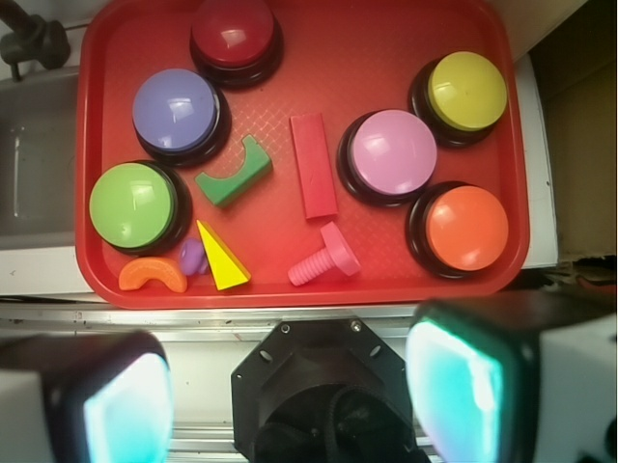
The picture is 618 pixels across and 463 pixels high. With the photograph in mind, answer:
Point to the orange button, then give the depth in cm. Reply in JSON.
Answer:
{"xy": [465, 229], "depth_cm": 25.6}

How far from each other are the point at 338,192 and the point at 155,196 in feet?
0.517

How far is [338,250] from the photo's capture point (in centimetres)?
24.7

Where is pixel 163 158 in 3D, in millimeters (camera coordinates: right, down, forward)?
(-114, -68, 276)

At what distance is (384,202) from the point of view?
0.277 m

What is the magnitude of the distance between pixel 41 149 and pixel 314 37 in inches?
11.30

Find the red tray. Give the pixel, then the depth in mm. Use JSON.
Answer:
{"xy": [406, 29], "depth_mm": 300}

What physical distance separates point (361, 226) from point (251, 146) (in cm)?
12.0

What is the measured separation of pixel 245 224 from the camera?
0.289 m

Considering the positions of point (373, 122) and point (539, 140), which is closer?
point (373, 122)

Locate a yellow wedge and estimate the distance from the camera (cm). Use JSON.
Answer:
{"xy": [223, 258], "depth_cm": 25.9}

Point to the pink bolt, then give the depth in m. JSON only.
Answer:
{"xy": [325, 257], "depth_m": 0.267}

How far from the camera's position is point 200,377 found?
0.281 m

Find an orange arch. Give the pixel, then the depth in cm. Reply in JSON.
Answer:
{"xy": [151, 275], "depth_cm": 27.3}

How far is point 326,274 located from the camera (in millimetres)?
284

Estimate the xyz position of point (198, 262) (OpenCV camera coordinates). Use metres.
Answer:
(-0.080, 0.022, 0.267)

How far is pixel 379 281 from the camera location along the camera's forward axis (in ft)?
0.943

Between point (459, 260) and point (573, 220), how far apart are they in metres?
0.147

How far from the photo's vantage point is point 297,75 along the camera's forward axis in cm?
29.5

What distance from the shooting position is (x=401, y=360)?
0.869 ft
